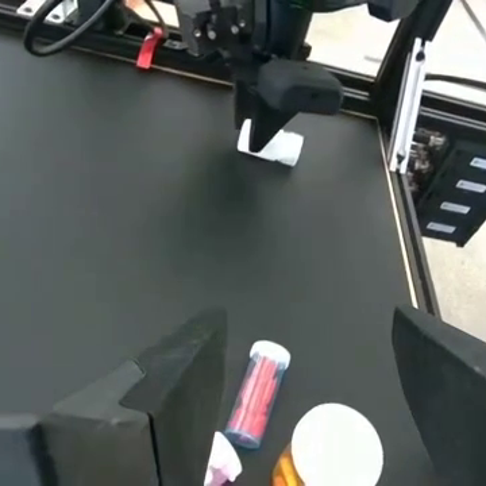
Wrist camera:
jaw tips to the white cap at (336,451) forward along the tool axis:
6.9 centimetres
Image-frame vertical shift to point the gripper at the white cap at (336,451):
down
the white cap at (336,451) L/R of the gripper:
right
